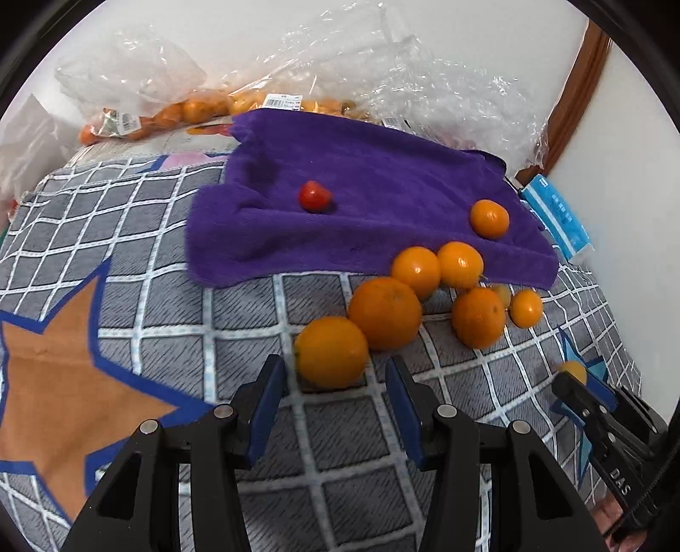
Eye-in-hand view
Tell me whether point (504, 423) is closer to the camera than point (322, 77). yes
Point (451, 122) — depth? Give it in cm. Its depth is about 29.8 cm.
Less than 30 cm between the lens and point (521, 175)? no
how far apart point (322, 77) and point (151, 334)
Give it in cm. It's about 37.2 cm.
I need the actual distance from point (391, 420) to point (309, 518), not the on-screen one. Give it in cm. The distance is about 6.3 cm.
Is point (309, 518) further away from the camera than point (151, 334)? no
